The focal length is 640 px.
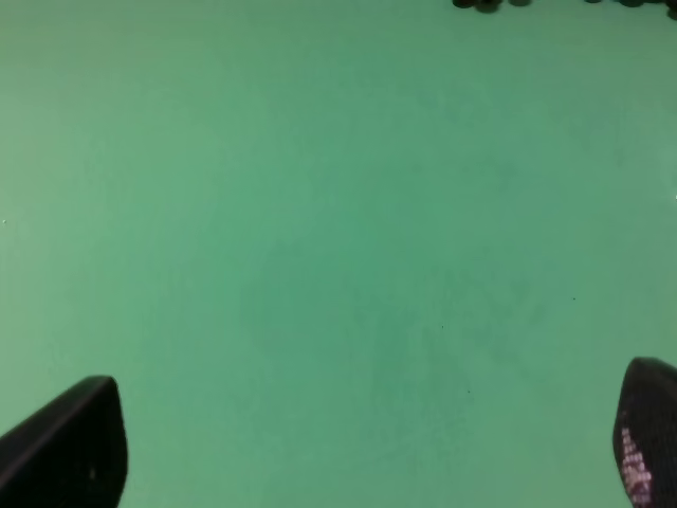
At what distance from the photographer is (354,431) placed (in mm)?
348

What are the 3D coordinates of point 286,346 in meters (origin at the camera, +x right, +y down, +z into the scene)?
(-0.030, 0.056, 0.377)

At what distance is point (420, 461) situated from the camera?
338 mm

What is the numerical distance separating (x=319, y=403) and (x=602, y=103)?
30.1 centimetres

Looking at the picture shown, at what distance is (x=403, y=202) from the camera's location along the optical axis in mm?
430

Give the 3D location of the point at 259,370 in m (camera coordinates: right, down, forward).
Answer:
(-0.045, 0.069, 0.369)

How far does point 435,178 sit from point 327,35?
16.7 cm

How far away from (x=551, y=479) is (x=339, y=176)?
0.230m

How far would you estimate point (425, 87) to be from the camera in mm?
487

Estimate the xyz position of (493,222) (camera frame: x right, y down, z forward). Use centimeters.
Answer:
(10.1, -1.8, 41.8)

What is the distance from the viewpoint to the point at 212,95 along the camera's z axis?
491 mm

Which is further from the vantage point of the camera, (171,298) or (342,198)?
(342,198)

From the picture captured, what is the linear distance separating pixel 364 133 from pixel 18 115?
26.0 centimetres

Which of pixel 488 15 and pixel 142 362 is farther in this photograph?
pixel 488 15

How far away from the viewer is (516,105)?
1.553ft

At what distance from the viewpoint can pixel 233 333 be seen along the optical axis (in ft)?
1.255

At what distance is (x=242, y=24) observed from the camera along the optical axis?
1.751 feet

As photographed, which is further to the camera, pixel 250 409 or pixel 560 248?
pixel 560 248

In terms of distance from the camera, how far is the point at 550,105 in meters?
0.472

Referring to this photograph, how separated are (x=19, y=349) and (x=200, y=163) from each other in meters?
0.167

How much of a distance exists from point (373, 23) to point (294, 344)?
28.9cm

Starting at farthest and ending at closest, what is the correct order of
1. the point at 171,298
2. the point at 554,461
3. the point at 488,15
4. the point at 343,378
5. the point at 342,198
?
the point at 488,15 → the point at 342,198 → the point at 171,298 → the point at 343,378 → the point at 554,461

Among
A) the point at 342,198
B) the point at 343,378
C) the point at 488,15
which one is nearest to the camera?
the point at 343,378
